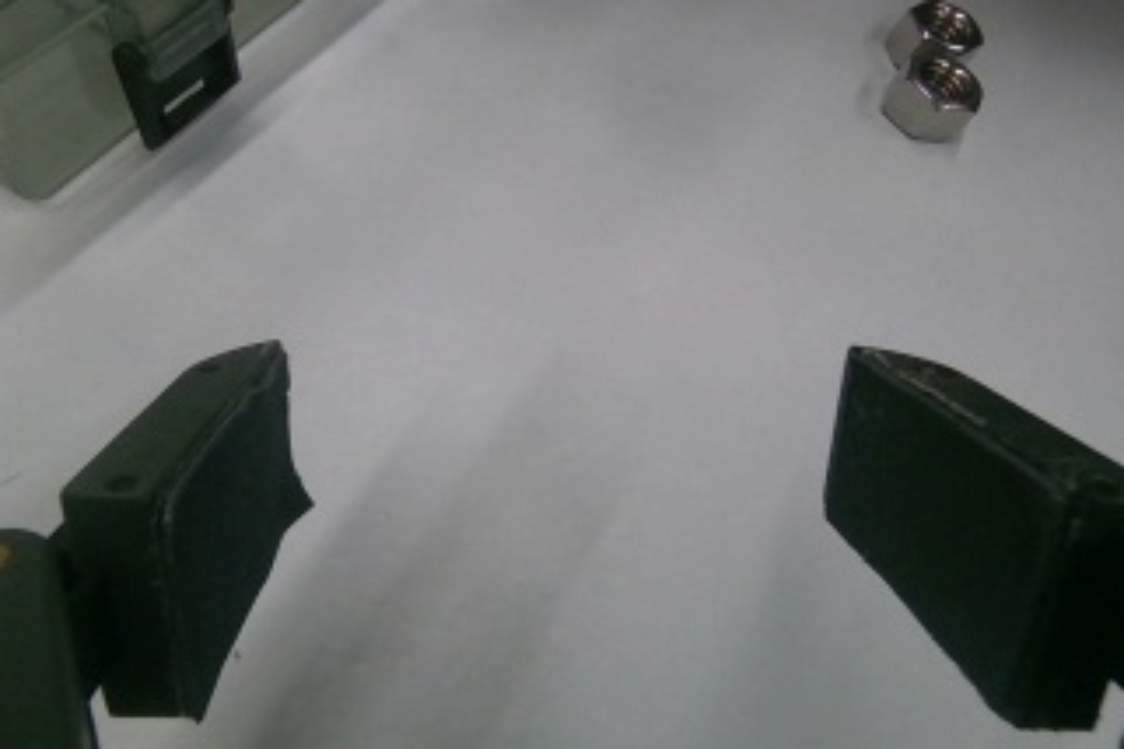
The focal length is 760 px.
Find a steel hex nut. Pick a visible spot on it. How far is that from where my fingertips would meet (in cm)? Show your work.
Where the fingertips would meet: at (551, 395), depth ≈ 11.2 cm
Steel hex nut: at (933, 92), depth ≈ 20.1 cm
Forward = object depth − fingertip depth = 20.1 − 11.2 = 8.9 cm
Right of the fingertips ≈ 11.0 cm
Down from the fingertips ≈ -7.9 cm
Straight-line distance = √(forward² + right² + down²) = √(8.9² + 11.0² + (-7.9)²) = 16.2 cm
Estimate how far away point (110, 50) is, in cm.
14.2
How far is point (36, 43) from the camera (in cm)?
12.9
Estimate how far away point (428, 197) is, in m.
0.17
